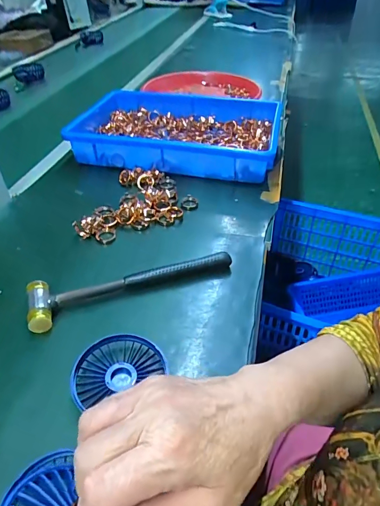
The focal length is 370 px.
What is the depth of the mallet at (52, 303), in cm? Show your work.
Endpoints: (27, 325), (228, 253)
True span ≈ 25.4 cm
Span in pixels = √((228 - 27)² + (325 - 253)²) = 214 px
Depth = focal length × true span / span in pixels = 370 × 25.4 / 214 = 43.9 cm
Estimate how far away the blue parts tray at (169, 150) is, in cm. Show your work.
Endpoints: (63, 129), (278, 148)
True span ≈ 40.9 cm
Span in pixels = √((278 - 63)² + (148 - 129)²) = 216 px
Depth = focal length × true span / span in pixels = 370 × 40.9 / 216 = 70.1 cm
